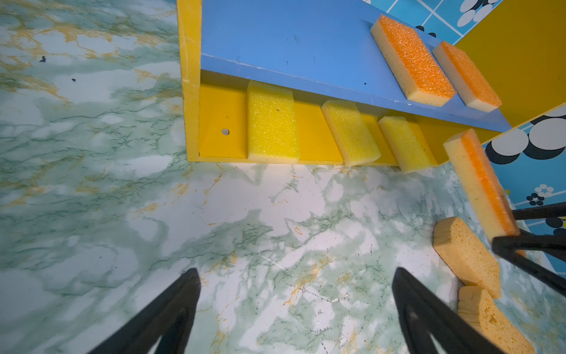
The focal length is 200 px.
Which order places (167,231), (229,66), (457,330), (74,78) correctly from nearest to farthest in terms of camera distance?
(457,330), (229,66), (167,231), (74,78)

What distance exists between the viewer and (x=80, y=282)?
6.42 inches

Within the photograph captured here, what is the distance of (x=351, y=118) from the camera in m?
0.356

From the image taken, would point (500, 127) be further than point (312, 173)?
Yes

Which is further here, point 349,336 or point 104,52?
point 104,52

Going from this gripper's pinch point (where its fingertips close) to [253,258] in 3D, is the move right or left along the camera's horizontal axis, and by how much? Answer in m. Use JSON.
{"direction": "left", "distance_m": 0.043}

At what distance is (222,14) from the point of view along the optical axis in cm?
15.8

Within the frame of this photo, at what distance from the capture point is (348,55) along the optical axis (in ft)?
0.702

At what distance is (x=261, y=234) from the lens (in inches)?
9.40

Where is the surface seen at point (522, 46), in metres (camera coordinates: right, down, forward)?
(0.398, -0.194, 0.341)

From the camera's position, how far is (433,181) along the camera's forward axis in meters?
0.436

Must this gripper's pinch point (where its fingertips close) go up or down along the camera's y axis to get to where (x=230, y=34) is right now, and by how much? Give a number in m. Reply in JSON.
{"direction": "up", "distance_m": 0.145}

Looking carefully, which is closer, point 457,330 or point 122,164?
point 457,330

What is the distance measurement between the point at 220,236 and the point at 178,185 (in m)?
0.072

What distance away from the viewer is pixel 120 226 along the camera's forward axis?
0.618ft

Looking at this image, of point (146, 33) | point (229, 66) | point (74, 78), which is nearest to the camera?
point (229, 66)

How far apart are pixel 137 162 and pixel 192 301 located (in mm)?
186

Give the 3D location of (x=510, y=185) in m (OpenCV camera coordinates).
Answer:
(0.657, 0.056, 0.596)

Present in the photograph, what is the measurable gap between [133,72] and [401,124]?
0.470m

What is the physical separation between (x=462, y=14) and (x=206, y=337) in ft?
2.811

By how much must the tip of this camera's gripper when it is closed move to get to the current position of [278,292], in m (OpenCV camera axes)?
(-0.016, 0.081, 0.124)

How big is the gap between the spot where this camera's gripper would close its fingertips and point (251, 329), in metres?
0.149

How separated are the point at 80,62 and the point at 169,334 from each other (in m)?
0.312

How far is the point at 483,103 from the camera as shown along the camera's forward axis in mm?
303

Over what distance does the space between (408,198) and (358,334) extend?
238 millimetres

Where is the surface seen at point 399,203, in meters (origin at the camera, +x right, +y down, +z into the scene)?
(0.195, 0.063, 0.361)

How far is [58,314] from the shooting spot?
0.152 m
